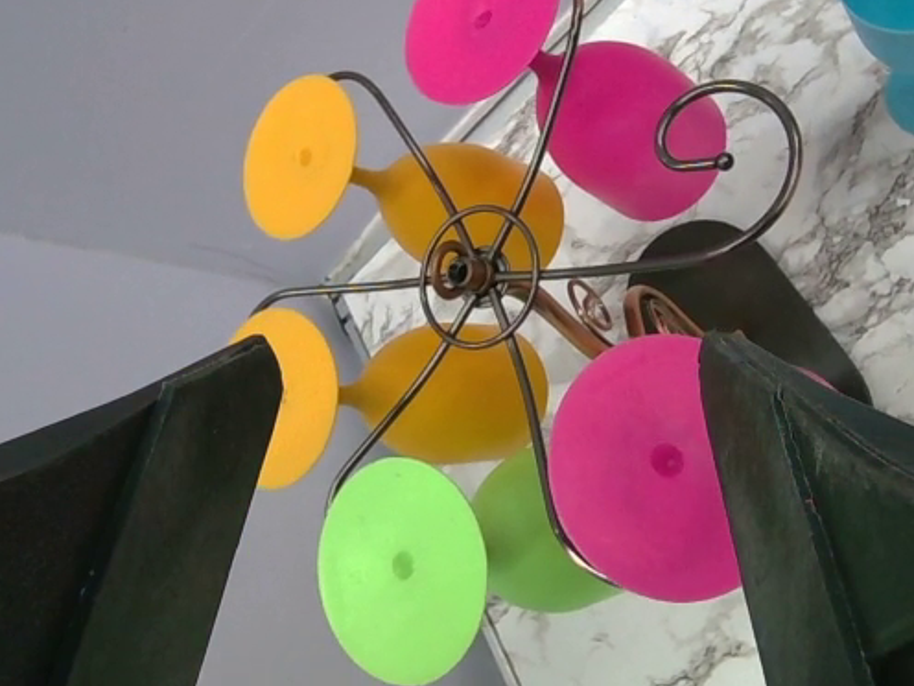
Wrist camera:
### Along the approach vector, what's the offset from the TCP to the green cup at (535, 572) in inches?
0.5 inches forward.

### Identify whether the green cup at (535, 572) is left or right of the gripper in the image.
Right, judging by the image.

